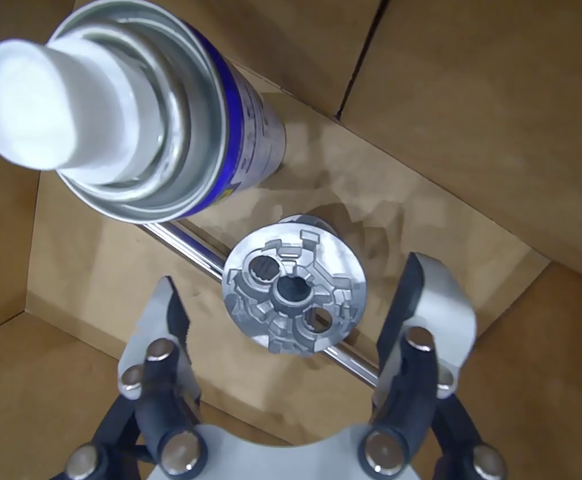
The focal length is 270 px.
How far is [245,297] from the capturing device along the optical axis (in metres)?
0.116

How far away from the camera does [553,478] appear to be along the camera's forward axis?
9.4 cm

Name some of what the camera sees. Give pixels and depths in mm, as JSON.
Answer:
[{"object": "chrome rod", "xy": [192, 247], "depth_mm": 158}, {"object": "spray can", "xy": [129, 112], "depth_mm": 45}]

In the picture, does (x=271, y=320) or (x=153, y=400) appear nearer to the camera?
(x=153, y=400)

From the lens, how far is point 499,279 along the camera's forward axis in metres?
0.153

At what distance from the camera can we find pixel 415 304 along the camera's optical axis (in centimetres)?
8.7

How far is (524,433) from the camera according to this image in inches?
4.48

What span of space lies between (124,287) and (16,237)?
0.236 ft

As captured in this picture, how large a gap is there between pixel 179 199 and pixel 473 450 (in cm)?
9.7

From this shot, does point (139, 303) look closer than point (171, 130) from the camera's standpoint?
No

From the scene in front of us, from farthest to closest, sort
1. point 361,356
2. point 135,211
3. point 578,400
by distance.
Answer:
point 361,356, point 578,400, point 135,211

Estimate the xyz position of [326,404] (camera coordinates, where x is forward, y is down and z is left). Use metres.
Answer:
(0.195, 0.123, -0.025)

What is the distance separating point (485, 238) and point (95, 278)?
248 millimetres

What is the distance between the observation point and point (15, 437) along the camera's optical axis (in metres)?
0.136

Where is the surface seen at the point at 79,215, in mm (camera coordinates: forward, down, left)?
(171, -15, 133)

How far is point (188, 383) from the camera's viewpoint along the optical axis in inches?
3.17

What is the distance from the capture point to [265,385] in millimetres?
197

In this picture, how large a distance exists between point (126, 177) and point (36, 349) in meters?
0.215
